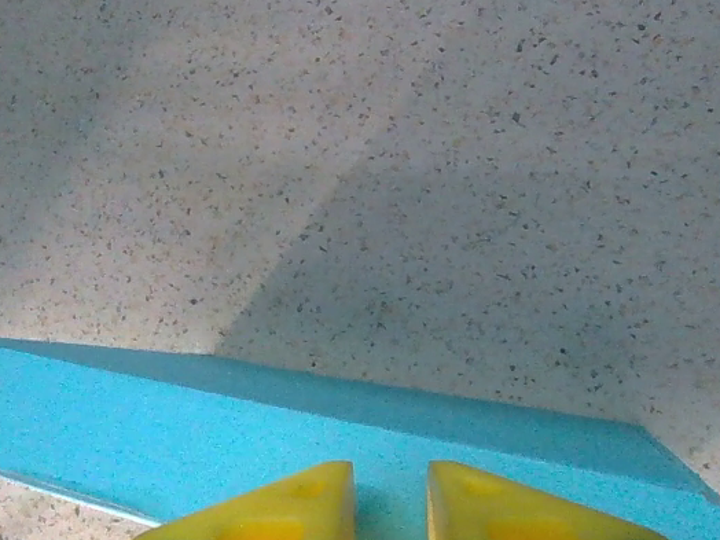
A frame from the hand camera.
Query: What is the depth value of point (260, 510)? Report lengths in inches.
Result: 2.8 in
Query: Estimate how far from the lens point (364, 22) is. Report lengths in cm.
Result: 26.3 cm
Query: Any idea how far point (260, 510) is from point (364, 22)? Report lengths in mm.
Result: 244 mm
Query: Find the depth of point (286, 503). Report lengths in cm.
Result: 7.3 cm
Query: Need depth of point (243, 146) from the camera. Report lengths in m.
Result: 0.282 m
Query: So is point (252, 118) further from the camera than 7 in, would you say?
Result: yes
